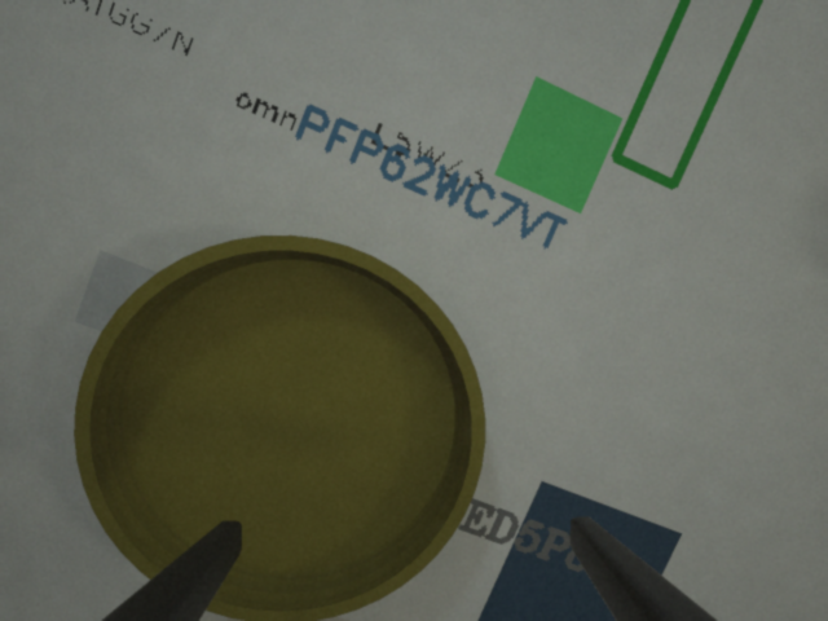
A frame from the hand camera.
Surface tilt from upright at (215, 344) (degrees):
90°
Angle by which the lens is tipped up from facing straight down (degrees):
8°
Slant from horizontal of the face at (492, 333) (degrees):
0°
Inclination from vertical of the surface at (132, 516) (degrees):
10°
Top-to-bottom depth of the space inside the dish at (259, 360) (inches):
0.6 in
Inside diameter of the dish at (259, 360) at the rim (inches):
4.8 in
